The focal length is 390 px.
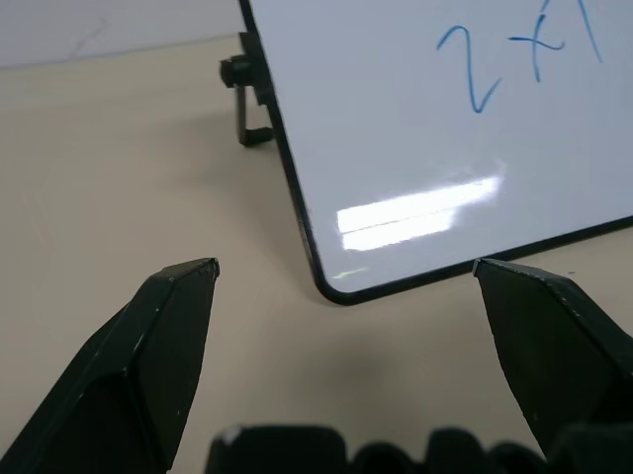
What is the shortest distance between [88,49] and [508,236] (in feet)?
1.70

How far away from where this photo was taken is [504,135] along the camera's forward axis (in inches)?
7.57

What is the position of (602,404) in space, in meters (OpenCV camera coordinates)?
(0.046, 0.027, 0.062)

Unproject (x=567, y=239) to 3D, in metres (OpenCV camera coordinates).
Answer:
(0.121, 0.000, 0.186)

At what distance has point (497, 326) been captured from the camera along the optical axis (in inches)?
3.67

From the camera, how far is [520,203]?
18.6 cm

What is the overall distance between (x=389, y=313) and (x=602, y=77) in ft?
0.58

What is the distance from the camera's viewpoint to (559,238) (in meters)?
0.19

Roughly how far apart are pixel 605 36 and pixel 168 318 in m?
0.27

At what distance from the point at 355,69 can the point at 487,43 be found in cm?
7.4

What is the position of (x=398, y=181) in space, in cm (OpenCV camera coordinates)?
(3.8, -2.7, 18.0)

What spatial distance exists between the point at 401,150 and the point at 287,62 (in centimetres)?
6.8

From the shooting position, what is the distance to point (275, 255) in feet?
0.64

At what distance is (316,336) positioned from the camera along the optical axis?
160mm

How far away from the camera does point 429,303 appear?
16.9cm

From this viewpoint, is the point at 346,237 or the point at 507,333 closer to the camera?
the point at 507,333

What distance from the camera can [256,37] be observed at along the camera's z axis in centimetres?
18.3

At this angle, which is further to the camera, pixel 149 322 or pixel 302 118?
pixel 302 118

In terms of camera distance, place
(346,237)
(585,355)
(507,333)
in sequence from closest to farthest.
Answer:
(585,355)
(507,333)
(346,237)

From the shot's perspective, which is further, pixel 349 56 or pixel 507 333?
pixel 349 56

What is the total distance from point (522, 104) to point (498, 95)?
0.01 m

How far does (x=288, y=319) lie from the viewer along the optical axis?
16.5 centimetres

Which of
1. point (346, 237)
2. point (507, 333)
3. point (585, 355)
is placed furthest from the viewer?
point (346, 237)
